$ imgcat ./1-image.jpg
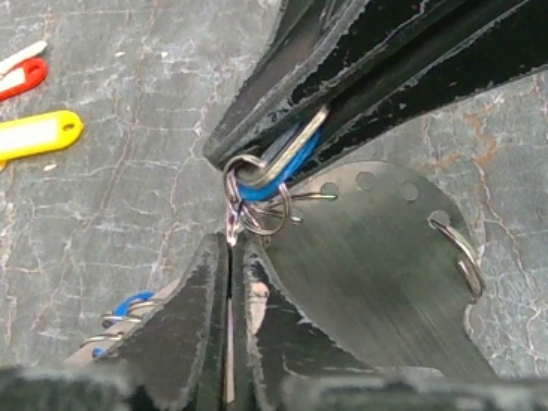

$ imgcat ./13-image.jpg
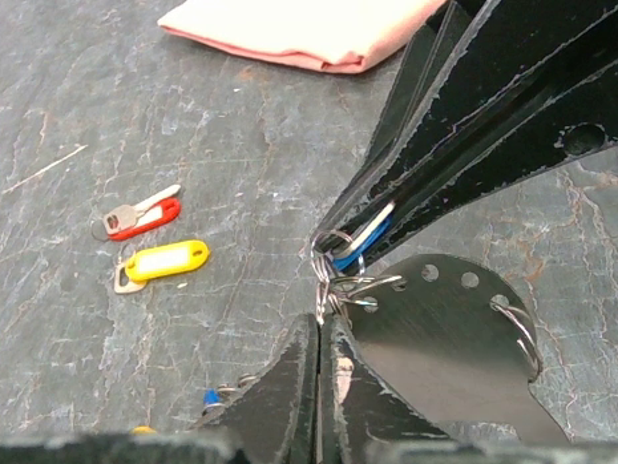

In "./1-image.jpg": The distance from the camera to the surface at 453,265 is 8.9 inches.
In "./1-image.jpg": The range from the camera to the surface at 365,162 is 10.0 inches.
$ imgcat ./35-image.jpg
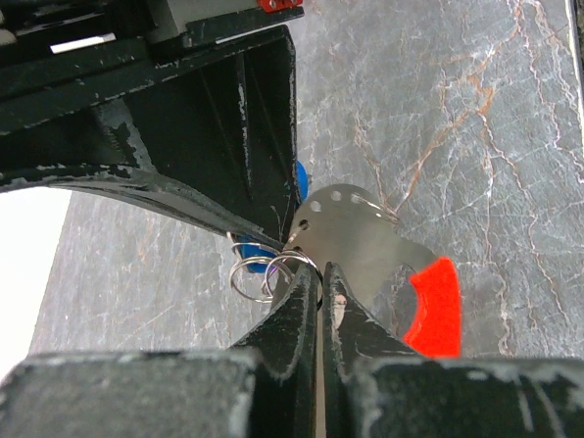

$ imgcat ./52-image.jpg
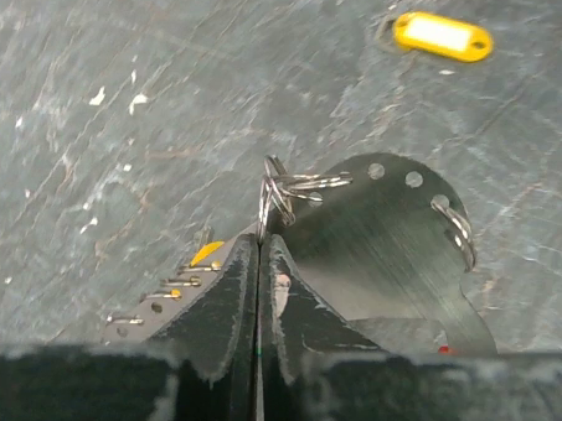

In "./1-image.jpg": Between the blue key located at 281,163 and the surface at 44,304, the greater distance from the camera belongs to the surface at 44,304.
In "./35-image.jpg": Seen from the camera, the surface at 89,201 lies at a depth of 24.2 inches.
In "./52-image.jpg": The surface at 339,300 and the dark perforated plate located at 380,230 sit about 0.9 inches from each other.
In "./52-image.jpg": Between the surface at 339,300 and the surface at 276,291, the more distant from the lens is the surface at 339,300.
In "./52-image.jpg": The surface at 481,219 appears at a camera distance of 9.0 inches.
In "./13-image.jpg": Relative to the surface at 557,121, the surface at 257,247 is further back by 7.9 inches.
